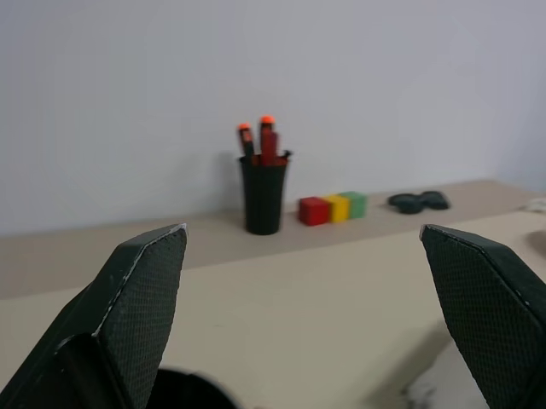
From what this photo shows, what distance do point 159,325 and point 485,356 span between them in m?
0.073

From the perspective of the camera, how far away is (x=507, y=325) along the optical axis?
0.213 feet

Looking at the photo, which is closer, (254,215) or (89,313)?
(89,313)

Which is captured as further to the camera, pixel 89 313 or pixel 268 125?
pixel 268 125

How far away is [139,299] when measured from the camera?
69 millimetres

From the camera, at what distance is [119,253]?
7.3 centimetres

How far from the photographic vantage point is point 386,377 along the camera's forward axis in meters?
0.265

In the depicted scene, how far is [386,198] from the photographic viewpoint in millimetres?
748

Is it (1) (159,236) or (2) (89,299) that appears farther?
(1) (159,236)

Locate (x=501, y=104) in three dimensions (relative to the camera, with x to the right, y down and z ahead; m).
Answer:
(0.572, -0.262, 0.832)

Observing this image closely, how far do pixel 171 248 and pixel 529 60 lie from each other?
106.1cm

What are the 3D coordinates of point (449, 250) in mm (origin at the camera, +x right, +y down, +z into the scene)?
(46, 11, 87)

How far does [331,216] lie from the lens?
0.604 meters

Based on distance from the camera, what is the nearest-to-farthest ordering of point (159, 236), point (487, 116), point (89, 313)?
point (89, 313) → point (159, 236) → point (487, 116)

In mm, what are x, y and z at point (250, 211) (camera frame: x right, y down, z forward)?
(-37, 6, 547)

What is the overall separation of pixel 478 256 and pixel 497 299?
0.010 meters

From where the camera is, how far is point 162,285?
0.081 meters

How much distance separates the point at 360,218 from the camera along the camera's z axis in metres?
0.631

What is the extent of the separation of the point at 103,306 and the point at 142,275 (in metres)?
0.012

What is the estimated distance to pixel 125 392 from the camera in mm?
62

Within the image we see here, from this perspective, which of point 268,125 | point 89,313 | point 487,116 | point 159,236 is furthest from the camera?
point 487,116

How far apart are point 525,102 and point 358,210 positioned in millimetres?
614
